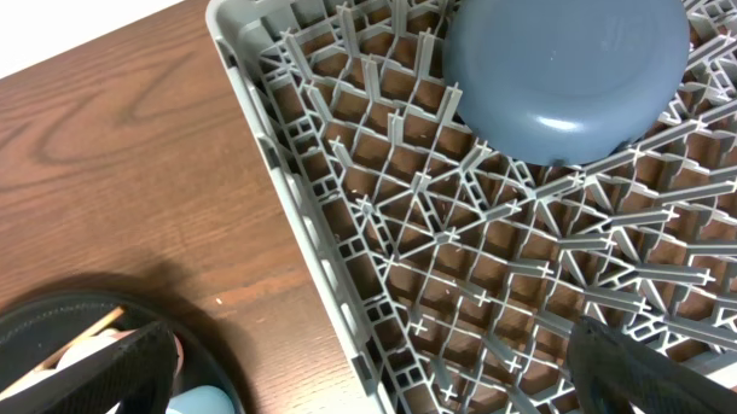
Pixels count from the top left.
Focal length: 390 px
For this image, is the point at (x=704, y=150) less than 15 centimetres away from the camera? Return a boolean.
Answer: false
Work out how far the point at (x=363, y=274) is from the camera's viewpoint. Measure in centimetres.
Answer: Roughly 38.9 centimetres.
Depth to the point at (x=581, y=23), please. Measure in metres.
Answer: Looks like 0.308 metres.
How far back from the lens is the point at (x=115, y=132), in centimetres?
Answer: 43.7 centimetres.
